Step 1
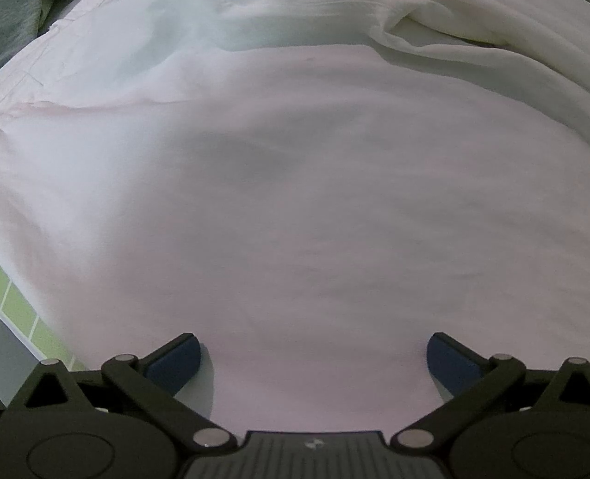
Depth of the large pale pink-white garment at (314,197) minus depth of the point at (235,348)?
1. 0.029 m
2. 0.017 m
1
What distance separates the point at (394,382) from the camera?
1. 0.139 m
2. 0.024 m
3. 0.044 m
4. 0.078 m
1
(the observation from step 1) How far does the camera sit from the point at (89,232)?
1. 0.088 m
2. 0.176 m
2
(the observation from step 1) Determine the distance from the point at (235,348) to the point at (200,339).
0.018 m
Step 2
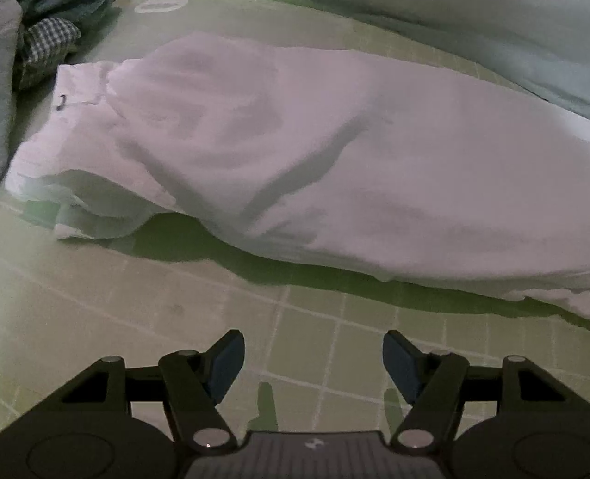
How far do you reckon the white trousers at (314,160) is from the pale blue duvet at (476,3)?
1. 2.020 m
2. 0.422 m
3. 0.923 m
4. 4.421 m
2
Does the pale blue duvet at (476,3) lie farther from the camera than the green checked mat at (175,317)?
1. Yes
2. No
1
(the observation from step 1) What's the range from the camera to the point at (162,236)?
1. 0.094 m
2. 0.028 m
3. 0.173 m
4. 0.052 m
3
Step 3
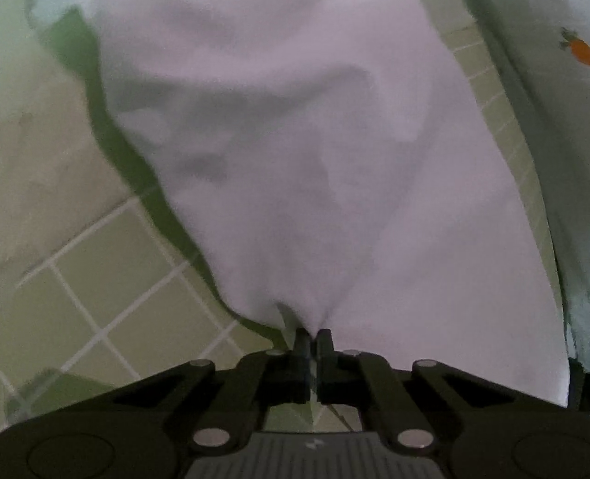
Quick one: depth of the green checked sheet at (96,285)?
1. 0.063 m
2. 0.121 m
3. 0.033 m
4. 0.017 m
2
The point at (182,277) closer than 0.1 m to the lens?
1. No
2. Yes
1
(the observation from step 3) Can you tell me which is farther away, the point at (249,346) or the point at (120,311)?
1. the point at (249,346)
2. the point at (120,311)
1
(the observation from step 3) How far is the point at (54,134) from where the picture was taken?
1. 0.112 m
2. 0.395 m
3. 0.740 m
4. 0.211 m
1
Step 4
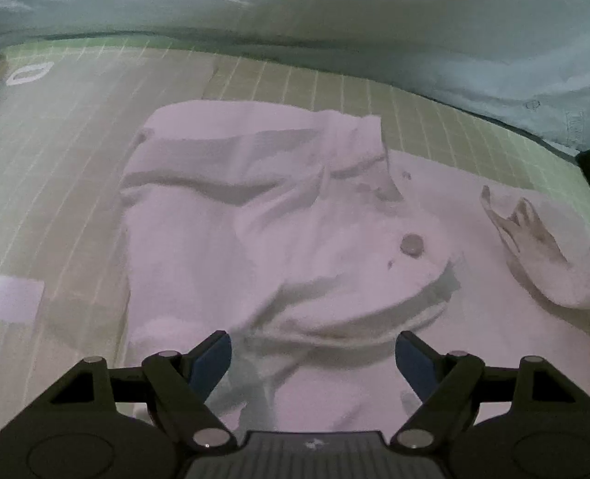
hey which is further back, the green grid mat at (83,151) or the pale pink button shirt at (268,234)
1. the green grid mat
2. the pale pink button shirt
1
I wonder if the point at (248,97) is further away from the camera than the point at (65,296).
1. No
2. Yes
2
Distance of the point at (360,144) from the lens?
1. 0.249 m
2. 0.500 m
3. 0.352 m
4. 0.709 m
1
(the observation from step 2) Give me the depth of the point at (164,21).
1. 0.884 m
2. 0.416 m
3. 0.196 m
2
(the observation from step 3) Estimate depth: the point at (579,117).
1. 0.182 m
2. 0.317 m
2
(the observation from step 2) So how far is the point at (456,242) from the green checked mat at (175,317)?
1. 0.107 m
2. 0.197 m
2
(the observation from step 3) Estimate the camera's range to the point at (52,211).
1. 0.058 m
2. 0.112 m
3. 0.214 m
2
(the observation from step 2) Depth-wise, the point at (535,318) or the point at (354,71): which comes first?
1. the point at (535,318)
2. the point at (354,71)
1
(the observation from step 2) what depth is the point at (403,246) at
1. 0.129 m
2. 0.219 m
2
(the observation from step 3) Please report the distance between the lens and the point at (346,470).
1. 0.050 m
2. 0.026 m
1
